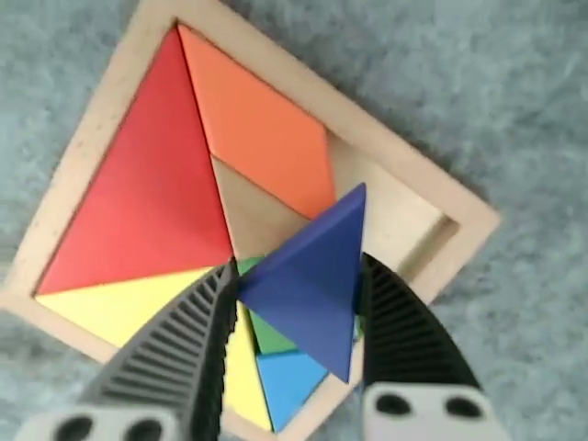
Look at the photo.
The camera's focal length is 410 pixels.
The distance between the lens and the dark blue triangle near (x=311, y=292) is 119 mm.
The distance between the lens and pixel (x=294, y=257) is 114 mm.
The distance between the lens and pixel (x=557, y=313) is 150 mm.
The distance between the lens and pixel (x=533, y=19) is 121 mm.
The distance between the lens and pixel (x=212, y=393) is 87 mm.
The distance between the lens and pixel (x=479, y=200) is 130 mm.
